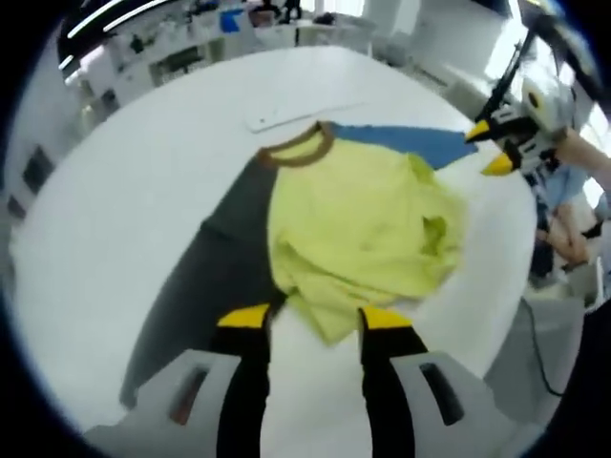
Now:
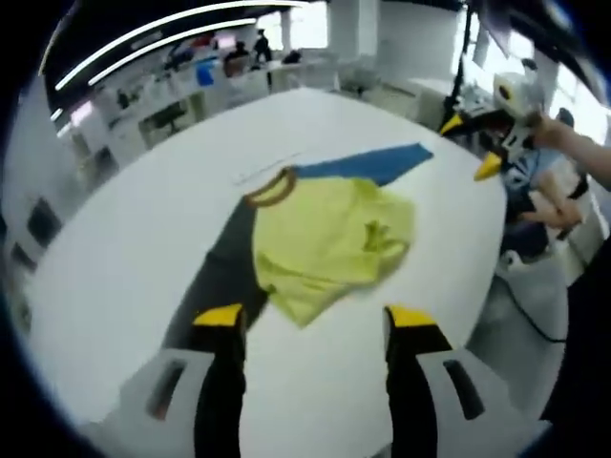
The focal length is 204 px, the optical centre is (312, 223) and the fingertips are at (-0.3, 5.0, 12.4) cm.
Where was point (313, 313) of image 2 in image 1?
[346, 328]
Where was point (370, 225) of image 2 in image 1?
[429, 220]
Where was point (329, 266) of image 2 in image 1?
[374, 268]
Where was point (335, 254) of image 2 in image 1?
[382, 252]
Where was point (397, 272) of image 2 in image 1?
[444, 287]
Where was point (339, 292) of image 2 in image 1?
[381, 305]
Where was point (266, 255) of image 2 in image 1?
[288, 238]
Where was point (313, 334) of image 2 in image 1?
[345, 355]
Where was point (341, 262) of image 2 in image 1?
[389, 265]
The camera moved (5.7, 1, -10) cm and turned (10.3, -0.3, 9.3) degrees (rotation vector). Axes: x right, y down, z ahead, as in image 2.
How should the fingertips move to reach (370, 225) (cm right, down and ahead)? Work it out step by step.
Same point in image 1: (429, 220)
Lens distortion: too large to triangulate
Estimated depth ≈ 33.0 cm
Right of the camera ≈ 9.7 cm
Down from the camera ≈ 0.4 cm
Offset = (right, down, depth) − fingertips = (9.7, 0.4, 33.0) − (-0.3, 5.0, 12.4) = (10.0, -4.6, 20.6) cm
Between the fingers? no
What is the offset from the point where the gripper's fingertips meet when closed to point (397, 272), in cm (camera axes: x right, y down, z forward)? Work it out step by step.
Same point in image 1: (444, 287)
Lens distortion: too large to triangulate
Estimated depth ≈ 31.4 cm
Right of the camera ≈ 14.3 cm
Down from the camera ≈ 8.2 cm
Offset = (right, down, depth) − fingertips = (14.3, 8.2, 31.4) − (-0.3, 5.0, 12.4) = (14.6, 3.2, 19.0) cm
Between the fingers? no
